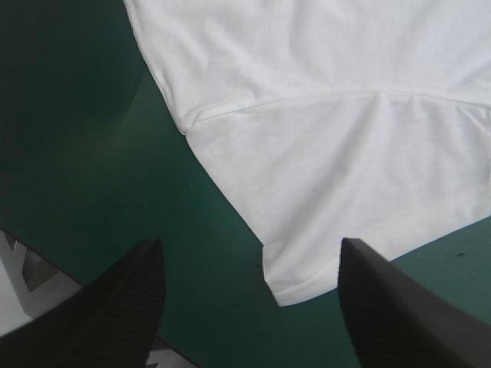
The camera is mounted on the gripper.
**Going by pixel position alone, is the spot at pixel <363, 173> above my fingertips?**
yes

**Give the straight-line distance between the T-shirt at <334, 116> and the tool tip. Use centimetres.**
about 19.9 cm

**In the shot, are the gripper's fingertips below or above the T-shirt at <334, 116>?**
below

